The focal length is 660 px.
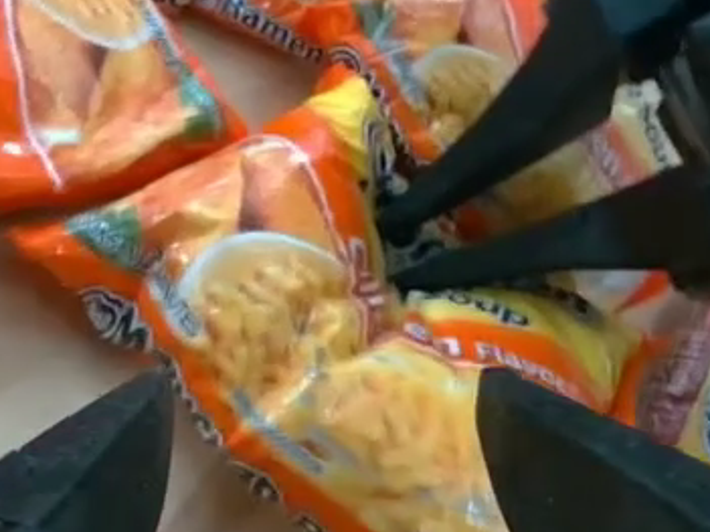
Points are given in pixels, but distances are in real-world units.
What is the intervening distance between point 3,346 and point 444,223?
0.415ft

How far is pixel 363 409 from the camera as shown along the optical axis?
0.437ft

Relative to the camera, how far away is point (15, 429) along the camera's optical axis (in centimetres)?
12.5

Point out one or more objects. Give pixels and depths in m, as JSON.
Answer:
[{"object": "orange noodle packet", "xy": [304, 348], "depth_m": 0.139}]

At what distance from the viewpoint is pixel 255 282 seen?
13.8 cm

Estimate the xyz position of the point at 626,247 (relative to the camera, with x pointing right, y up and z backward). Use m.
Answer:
(0.063, 0.004, -0.165)

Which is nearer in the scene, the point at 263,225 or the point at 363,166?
the point at 263,225

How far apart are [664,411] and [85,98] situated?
0.601 ft

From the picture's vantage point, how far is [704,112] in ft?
0.512

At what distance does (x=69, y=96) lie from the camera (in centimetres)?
13.9

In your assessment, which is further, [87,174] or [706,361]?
[706,361]

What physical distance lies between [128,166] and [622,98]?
15.7cm

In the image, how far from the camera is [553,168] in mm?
201

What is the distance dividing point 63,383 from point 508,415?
0.306ft

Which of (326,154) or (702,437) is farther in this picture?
(702,437)

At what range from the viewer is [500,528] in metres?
0.136

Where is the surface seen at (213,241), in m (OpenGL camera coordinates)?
(-0.031, 0.005, -0.139)

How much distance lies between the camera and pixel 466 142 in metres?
0.181
